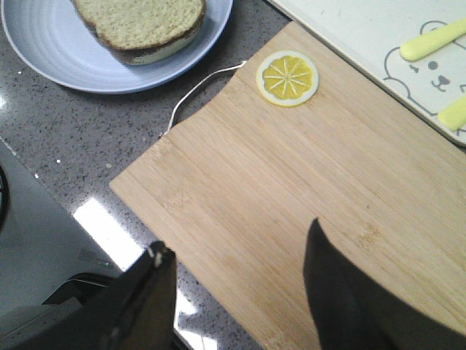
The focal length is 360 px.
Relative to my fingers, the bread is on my left.
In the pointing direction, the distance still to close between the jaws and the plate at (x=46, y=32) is 297 mm.
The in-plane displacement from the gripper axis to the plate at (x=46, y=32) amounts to 195 mm to the left and 69 mm up.
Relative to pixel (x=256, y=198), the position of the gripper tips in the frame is lower.
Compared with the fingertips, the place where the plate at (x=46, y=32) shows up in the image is higher.
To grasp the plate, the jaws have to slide left.
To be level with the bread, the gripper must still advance 239 mm.
